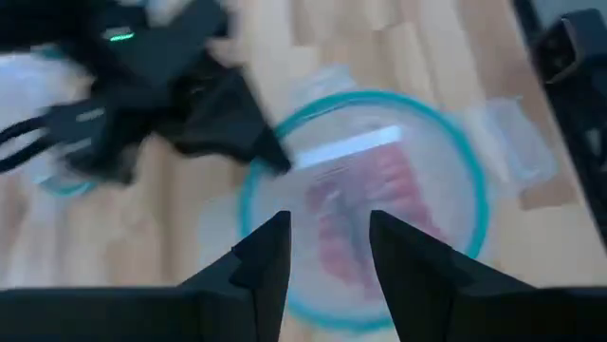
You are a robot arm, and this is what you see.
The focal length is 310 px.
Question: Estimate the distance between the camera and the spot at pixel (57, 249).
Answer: Estimated at 33.9 cm.

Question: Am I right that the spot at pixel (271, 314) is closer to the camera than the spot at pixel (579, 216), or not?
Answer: yes

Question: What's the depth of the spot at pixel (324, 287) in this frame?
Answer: The spot at pixel (324, 287) sits about 27.7 cm away.

